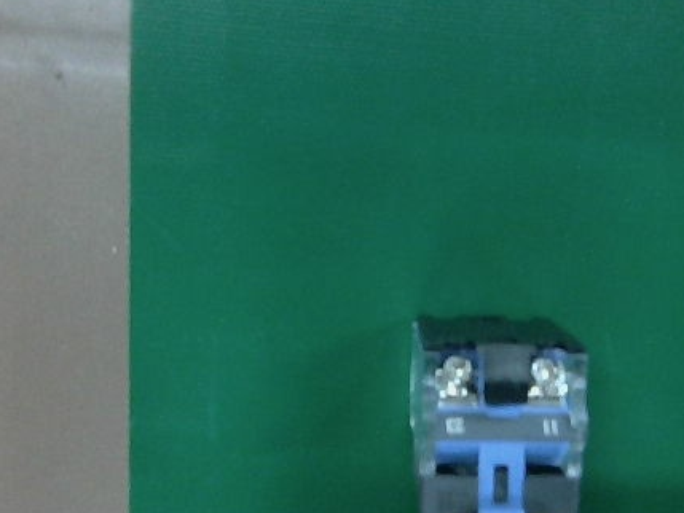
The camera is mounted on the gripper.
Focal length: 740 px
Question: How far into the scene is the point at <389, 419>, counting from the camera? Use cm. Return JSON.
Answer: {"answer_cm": 15.7}

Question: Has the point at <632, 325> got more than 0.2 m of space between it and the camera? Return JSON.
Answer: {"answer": false}

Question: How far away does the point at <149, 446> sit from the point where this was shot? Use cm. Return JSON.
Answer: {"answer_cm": 15.9}

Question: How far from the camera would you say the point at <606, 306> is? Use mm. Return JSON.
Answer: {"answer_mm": 152}

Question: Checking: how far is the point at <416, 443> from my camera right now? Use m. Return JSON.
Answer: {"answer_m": 0.147}

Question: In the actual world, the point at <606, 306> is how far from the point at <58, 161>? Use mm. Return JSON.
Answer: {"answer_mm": 164}

